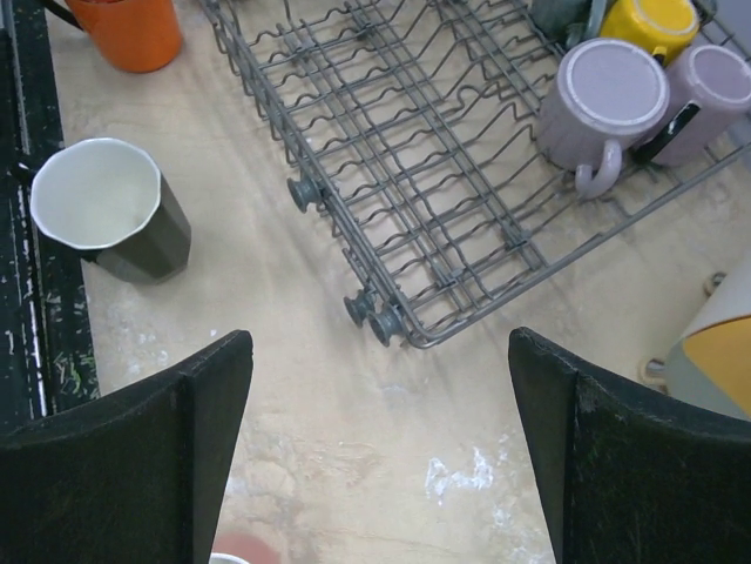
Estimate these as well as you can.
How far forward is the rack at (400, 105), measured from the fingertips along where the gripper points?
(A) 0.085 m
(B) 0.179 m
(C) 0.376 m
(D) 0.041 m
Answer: C
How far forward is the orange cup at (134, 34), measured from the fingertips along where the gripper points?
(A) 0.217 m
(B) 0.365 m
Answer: B
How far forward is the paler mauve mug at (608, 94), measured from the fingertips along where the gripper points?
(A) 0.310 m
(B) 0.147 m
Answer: A
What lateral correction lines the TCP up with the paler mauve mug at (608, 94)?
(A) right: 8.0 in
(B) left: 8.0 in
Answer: A
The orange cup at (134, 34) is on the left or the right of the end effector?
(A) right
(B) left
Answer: B
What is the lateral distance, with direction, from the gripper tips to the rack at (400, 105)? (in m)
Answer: right: 0.020 m
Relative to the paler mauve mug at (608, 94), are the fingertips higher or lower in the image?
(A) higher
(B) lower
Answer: B
